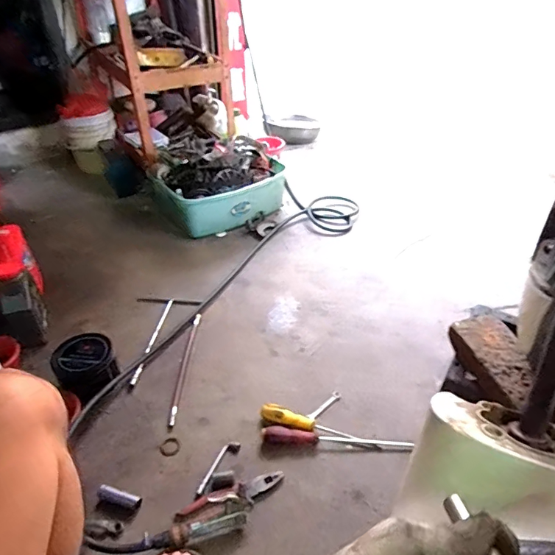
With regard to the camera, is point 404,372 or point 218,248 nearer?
point 404,372

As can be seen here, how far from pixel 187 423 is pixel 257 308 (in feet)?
1.302

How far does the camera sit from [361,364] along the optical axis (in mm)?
1057

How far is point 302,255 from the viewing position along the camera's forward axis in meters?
1.422

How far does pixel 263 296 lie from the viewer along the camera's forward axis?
126.9 cm

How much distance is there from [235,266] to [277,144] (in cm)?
75.2

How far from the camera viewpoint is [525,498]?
0.423 meters

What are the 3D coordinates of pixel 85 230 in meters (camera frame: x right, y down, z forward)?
(-0.734, -0.178, 1.652)

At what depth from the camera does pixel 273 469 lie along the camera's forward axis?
0.843 meters

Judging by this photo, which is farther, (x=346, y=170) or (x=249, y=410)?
(x=346, y=170)

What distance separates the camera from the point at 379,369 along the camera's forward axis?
3.427ft

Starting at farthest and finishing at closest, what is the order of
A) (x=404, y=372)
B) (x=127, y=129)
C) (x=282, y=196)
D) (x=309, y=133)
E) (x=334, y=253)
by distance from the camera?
(x=309, y=133) → (x=127, y=129) → (x=282, y=196) → (x=334, y=253) → (x=404, y=372)

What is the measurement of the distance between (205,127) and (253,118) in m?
0.475

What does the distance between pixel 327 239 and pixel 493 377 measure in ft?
2.776

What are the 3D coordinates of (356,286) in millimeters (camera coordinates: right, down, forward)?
(240, 28, 1304)

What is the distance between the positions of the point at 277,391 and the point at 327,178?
63.39 inches

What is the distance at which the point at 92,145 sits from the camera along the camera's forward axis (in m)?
1.939

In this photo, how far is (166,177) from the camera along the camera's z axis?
58.53 inches

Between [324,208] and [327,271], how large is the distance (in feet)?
1.289

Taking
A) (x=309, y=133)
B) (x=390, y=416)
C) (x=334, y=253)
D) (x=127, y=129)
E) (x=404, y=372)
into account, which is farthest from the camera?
(x=309, y=133)

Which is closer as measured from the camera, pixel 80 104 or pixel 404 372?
pixel 404 372

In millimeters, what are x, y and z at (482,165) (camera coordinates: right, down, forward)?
(1139, -622, 2400)

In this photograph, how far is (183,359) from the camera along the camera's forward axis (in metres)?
1.063
